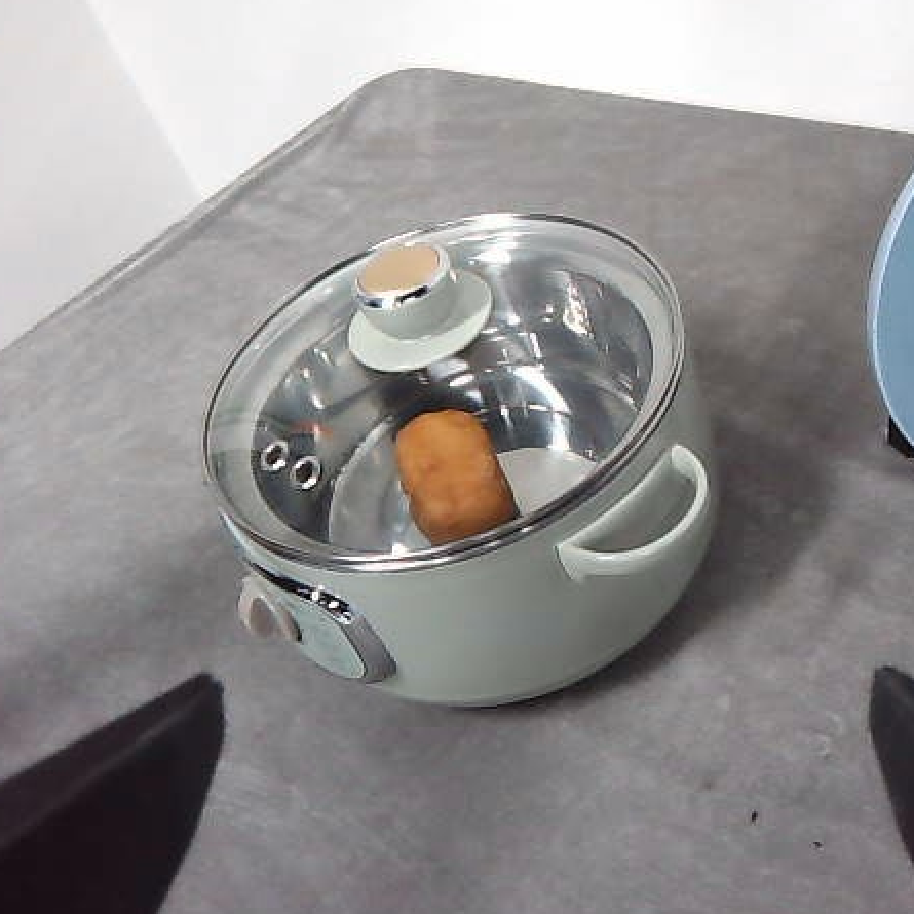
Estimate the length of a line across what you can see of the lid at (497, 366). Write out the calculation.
Actual size ≈ 23.7 cm
Opposite edges: (222, 504), (668, 281)
Size in pixels = √((668 − 222)² + (504 − 281)²) = 499 px
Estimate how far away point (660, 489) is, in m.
0.399
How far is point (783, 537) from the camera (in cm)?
50.4
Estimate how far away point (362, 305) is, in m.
0.414
